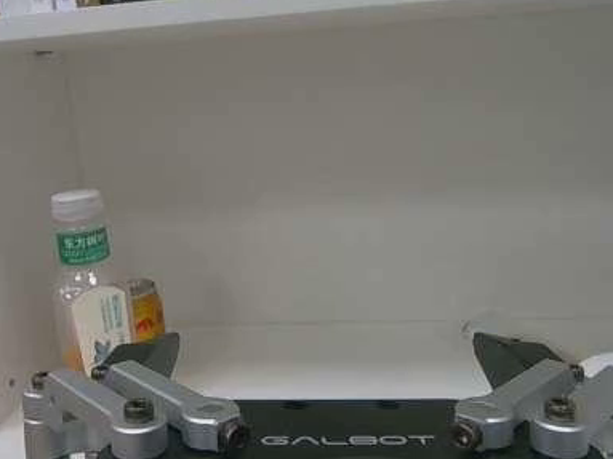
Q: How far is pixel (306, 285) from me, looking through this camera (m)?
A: 0.722 metres.
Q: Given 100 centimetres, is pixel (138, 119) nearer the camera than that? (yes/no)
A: Yes.
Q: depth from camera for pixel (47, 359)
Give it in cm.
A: 64.1 centimetres.
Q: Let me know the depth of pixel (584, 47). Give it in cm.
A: 61.7 centimetres.
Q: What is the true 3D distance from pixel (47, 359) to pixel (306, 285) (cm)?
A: 28.5 centimetres.
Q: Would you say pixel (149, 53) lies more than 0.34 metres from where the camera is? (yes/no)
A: Yes.
